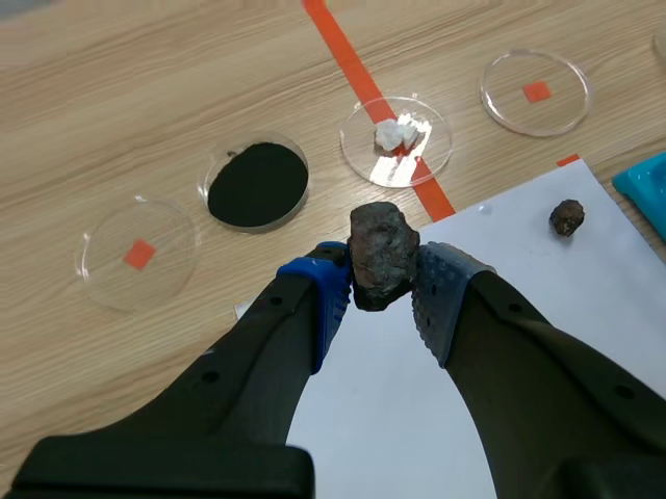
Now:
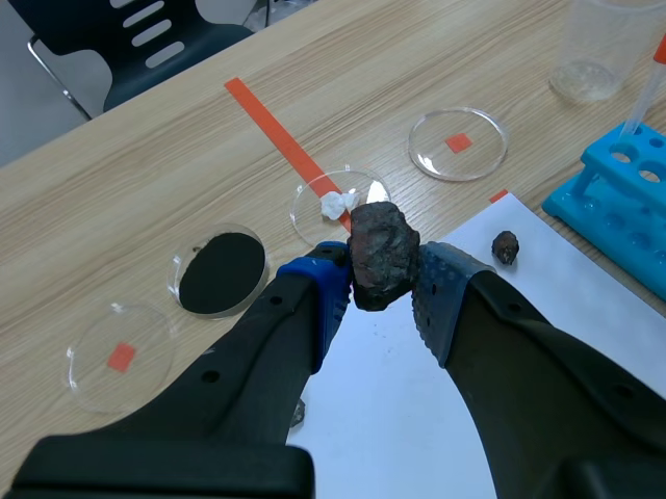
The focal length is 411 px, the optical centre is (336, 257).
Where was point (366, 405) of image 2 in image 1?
[392, 351]
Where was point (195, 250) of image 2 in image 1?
[230, 154]
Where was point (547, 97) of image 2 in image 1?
[646, 58]
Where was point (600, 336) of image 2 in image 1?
[644, 327]
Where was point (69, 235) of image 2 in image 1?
[90, 111]
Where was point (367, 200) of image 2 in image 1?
[427, 136]
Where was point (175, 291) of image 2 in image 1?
[204, 195]
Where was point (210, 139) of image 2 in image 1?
[260, 31]
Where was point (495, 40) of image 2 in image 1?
out of view
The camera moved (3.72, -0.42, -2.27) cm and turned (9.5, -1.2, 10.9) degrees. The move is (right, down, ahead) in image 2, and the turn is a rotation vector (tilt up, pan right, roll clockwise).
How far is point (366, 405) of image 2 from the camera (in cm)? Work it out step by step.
In image 1: (392, 351)
Lens distortion: small
Without the rotation = (392, 351) rotated by (-9.5, 1.2, -10.9) degrees = (428, 412)
Disparity in x = 428 − 366 = 62 px
Pixels from centre = 428 − 336 = 92 px
Depth = (focal length × move right − pixels from centre × move ahead) ÷ disparity = (411 × 3.72 − 92 × (-2.27)) ÷ 62 = (1528.92 − (-208.84)) ÷ 62 = 1737.76 ÷ 62 = 28.0 cm
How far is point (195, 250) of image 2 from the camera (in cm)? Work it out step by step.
In image 1: (230, 154)
Lens distortion: small
Without the rotation = (230, 154) rotated by (-9.5, 1.2, -10.9) degrees = (231, 244)
Disparity in x = 231 − 195 = 36 px
Pixels from centre = 231 − 336 = -105 px
Depth = (focal length × move right − pixels from centre × move ahead) ÷ disparity = (411 × 3.72 − (-105) × (-2.27)) ÷ 36 = (1528.92 − 238.35) ÷ 36 = 1290.57 ÷ 36 = 35.8 cm
